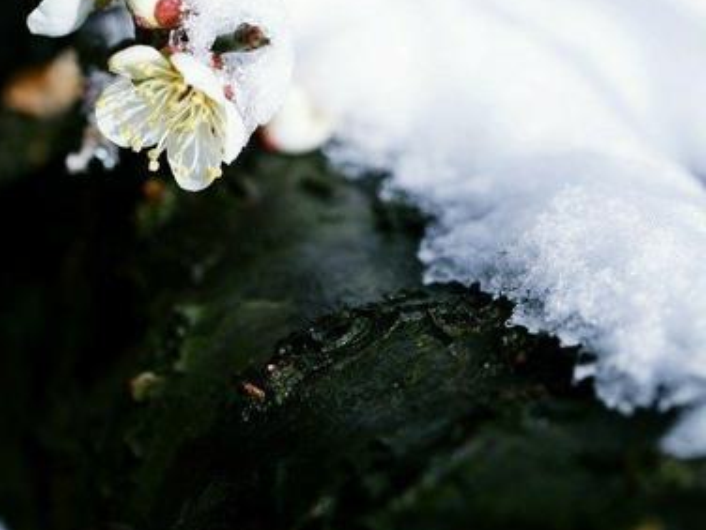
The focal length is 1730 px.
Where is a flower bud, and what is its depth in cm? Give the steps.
Pixel: (297, 126)
Edge pixels: (267, 147), (318, 109)
Apparent size = sqrt((318 - 267)**2 + (147 - 109)**2) = 64 px
Actual size ~ 1.1 cm
Distance from the camera = focal length * actual size / apparent size = 1730 * 1.1 / 64 = 29.7 cm
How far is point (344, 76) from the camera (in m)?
0.30
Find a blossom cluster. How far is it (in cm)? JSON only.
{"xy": [160, 53], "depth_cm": 25.2}
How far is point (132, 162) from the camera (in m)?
0.30
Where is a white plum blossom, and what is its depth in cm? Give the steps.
Pixel: (171, 113)
Edge pixels: (109, 64), (231, 160)
Apparent size = sqrt((231 - 109)**2 + (160 - 64)**2) = 155 px
Actual size ~ 2.3 cm
Distance from the camera = focal length * actual size / apparent size = 1730 * 2.3 / 155 = 25.7 cm
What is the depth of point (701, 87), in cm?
30.0
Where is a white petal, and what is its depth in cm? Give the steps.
Pixel: (128, 117)
Edge pixels: (104, 91), (153, 143)
Apparent size = sqrt((153 - 104)**2 + (143 - 91)**2) = 71 px
Actual size ~ 1.1 cm
Distance from the camera = focal length * actual size / apparent size = 1730 * 1.1 / 71 = 26.8 cm
